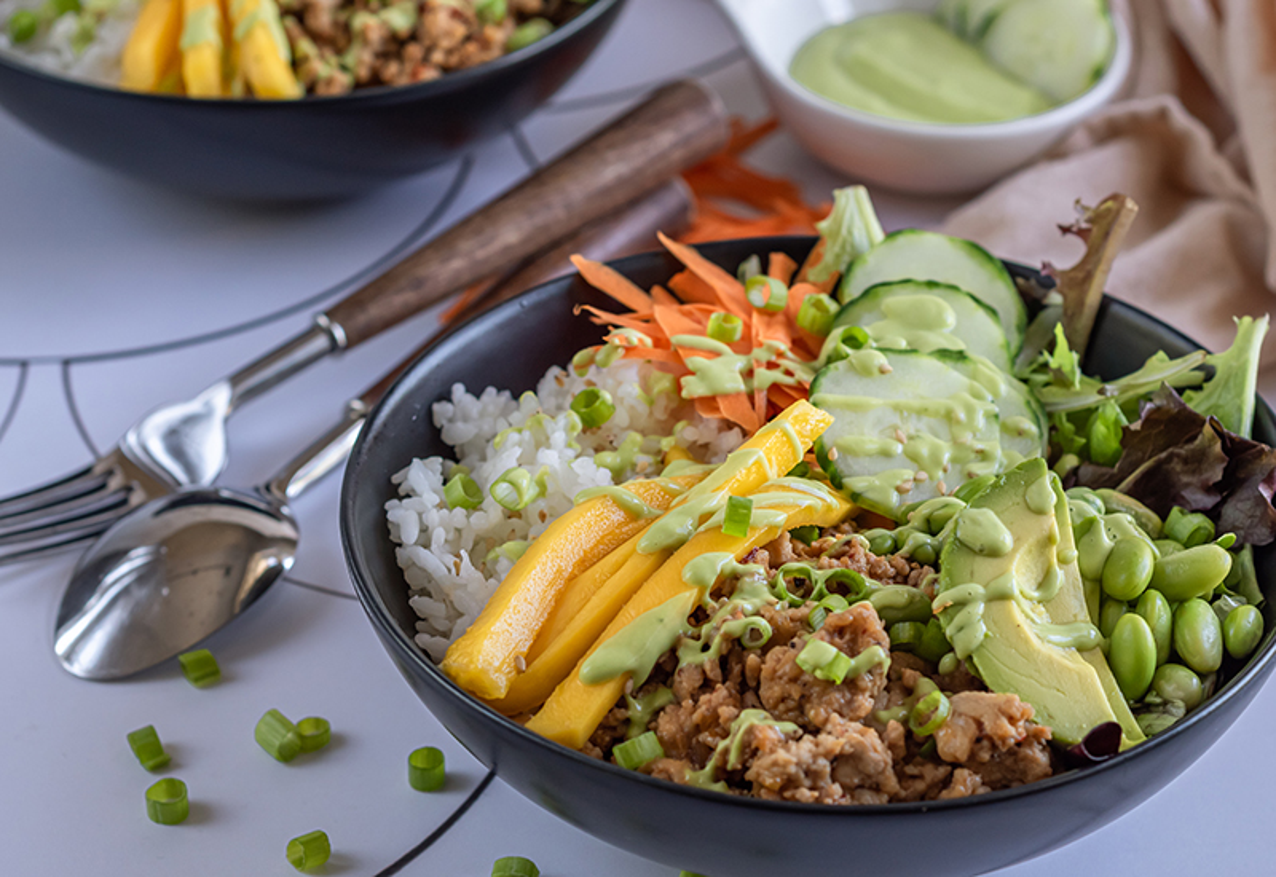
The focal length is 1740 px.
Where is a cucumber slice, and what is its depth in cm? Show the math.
Pixel: (943, 270)
Endpoints: (863, 254), (1023, 300)
Size in pixels = sqrt((1023 - 863)^2 + (300 - 254)^2) = 166 px
Real size: about 4.5 cm
Distance from the camera = focal length * real size / size in pixels = 1740 * 4.5 / 166 = 47.2 cm
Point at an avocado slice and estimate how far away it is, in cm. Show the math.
Pixel: (1032, 608)
Endpoints: (988, 490), (1077, 742)
Size in pixels = sqrt((1077 - 988)^2 + (742 - 490)^2) = 267 px
Real size: about 5.8 cm
Distance from the camera = focal length * real size / size in pixels = 1740 * 5.8 / 267 = 37.8 cm
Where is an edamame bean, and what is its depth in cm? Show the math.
Pixel: (1133, 656)
Endpoints: (1130, 613), (1134, 699)
Size in pixels = sqrt((1134 - 1130)^2 + (699 - 613)^2) = 86 px
Real size: about 1.9 cm
Distance from the camera = focal length * real size / size in pixels = 1740 * 1.9 / 86 = 38.4 cm
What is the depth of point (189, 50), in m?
0.532
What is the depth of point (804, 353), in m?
0.466
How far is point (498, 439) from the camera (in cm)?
44.4
